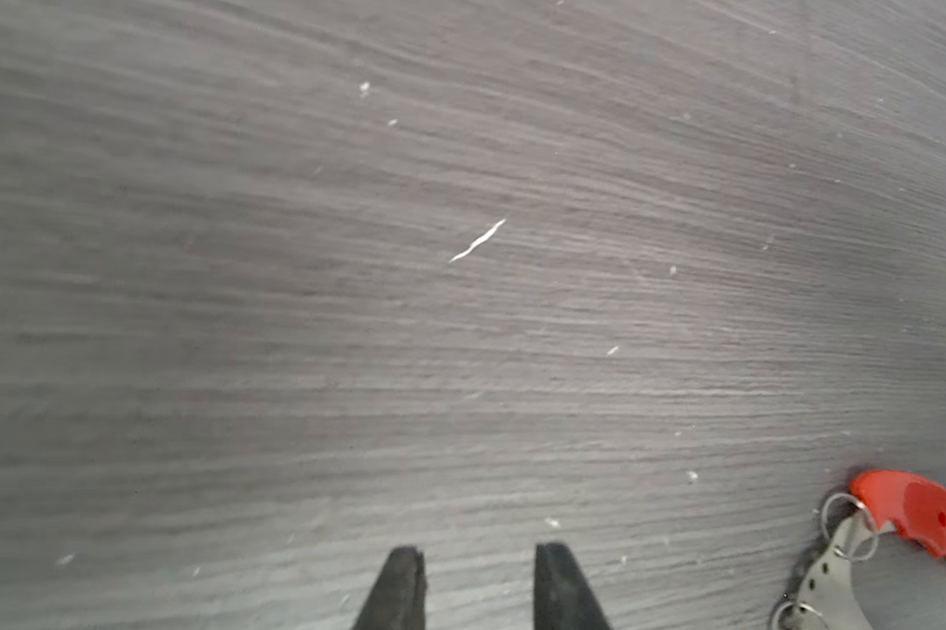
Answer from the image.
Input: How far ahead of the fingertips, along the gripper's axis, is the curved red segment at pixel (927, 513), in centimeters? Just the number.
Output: 11.8
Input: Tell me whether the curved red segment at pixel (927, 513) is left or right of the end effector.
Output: right
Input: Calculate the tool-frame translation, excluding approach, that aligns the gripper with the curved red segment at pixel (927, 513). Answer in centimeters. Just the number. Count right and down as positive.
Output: (20.6, 12.5)
